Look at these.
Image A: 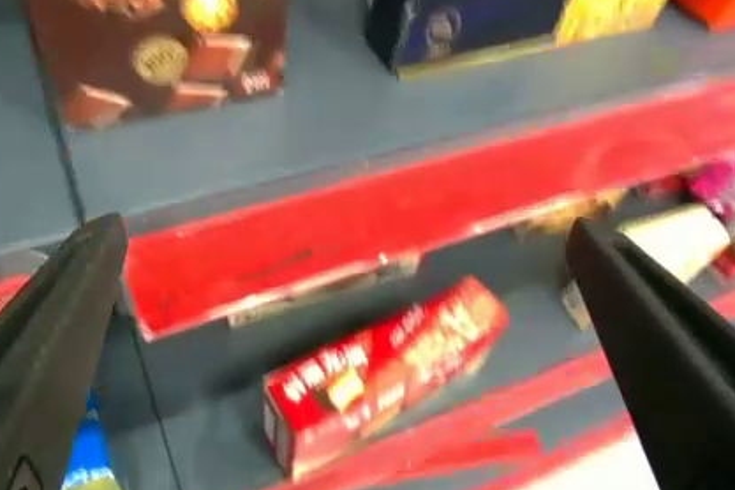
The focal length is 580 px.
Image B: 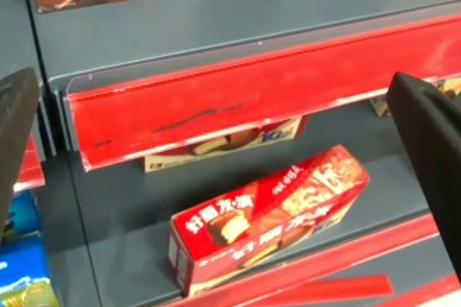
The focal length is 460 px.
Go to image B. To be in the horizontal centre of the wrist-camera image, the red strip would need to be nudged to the left.
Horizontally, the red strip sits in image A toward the left.
